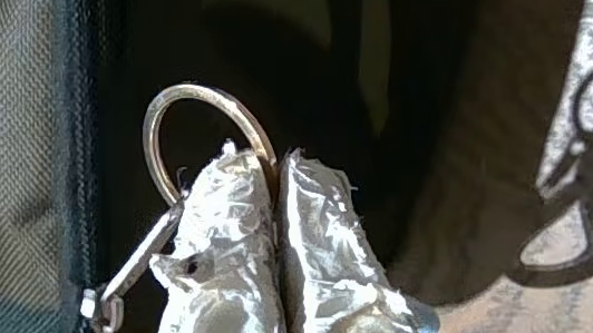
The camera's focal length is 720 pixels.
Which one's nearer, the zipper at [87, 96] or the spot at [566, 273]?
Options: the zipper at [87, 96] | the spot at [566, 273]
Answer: the zipper at [87, 96]
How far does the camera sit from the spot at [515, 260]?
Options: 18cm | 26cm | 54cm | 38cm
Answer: 26cm
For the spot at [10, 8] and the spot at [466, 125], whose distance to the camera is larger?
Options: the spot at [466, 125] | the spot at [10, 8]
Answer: the spot at [466, 125]
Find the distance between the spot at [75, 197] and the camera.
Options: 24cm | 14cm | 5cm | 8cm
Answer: 14cm
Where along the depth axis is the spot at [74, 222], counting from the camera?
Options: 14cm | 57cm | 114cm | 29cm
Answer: 14cm
